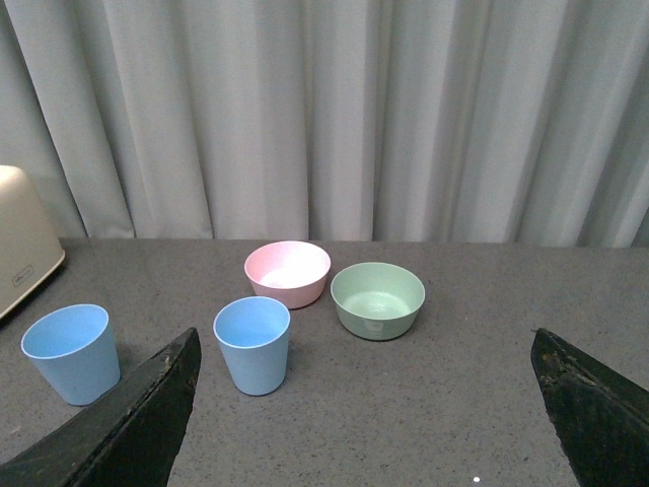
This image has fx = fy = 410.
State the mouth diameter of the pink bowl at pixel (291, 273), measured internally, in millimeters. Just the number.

115

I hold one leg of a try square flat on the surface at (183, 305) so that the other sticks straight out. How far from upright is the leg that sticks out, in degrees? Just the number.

0

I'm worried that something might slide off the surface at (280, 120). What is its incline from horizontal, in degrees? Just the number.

87

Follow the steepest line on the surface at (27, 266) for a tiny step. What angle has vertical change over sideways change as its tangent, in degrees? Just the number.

89

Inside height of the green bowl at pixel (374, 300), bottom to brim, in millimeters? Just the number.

42

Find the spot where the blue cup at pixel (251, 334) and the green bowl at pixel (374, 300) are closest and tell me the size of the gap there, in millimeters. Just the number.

73

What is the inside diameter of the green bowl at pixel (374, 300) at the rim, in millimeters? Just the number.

116

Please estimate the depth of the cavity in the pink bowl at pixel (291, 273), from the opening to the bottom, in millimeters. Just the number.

44

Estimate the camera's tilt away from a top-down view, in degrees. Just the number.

60

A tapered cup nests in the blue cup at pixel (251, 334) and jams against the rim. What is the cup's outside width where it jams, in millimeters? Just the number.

74

